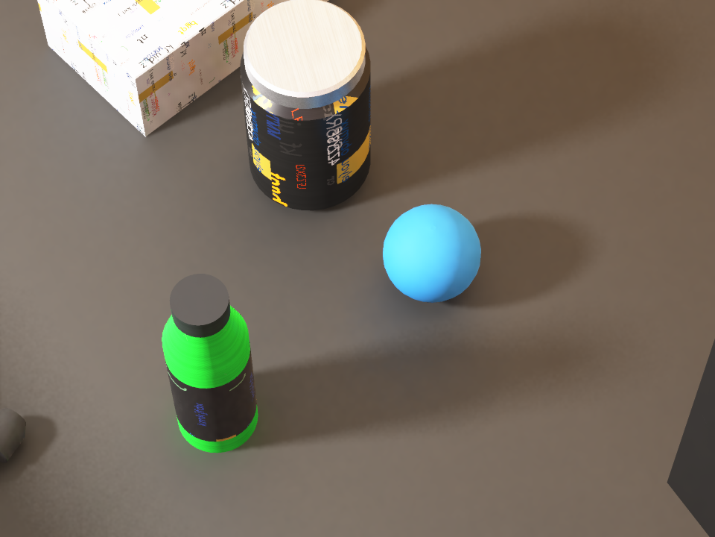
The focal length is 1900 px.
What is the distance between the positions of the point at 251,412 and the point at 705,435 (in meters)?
0.27

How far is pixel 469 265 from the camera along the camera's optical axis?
1.08 meters

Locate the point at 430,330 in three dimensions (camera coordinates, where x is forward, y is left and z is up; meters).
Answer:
(1.106, -0.043, -0.036)

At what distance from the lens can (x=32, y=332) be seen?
3.633 ft

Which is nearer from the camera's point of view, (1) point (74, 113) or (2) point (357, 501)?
(2) point (357, 501)

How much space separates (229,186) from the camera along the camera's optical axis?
1157mm

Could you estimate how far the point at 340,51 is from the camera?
1.06 metres

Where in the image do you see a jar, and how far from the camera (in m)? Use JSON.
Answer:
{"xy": [307, 104], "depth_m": 1.050}

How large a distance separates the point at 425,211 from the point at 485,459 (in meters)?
0.14

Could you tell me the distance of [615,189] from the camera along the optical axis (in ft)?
3.79

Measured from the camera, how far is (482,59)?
3.949 ft

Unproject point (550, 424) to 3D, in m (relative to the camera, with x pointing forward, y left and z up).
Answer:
(1.075, -0.109, -0.088)

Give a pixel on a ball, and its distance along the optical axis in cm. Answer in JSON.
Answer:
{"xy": [432, 253], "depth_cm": 107.1}

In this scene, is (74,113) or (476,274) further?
(74,113)

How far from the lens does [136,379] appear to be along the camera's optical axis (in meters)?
1.09

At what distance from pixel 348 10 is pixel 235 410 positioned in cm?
31.6

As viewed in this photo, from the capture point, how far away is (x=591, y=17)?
4.001 ft

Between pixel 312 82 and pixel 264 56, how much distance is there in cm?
3.2

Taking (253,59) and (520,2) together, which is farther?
(520,2)
